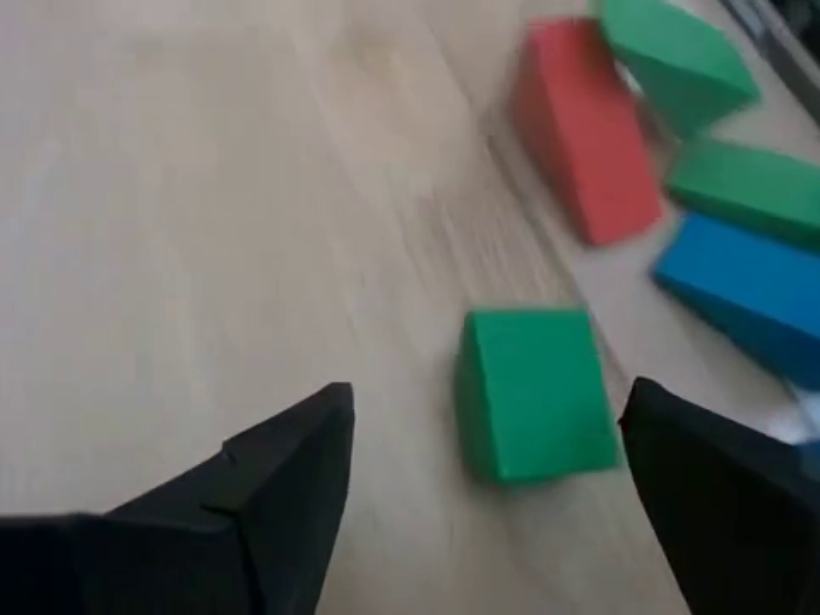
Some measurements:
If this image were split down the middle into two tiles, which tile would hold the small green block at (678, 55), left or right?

right

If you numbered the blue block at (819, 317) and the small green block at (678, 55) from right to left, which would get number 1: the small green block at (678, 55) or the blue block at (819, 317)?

the blue block

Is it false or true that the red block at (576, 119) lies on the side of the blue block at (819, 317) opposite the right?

true

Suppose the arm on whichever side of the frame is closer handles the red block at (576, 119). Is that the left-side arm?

no

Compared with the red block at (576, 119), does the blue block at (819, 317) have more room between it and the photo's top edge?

yes

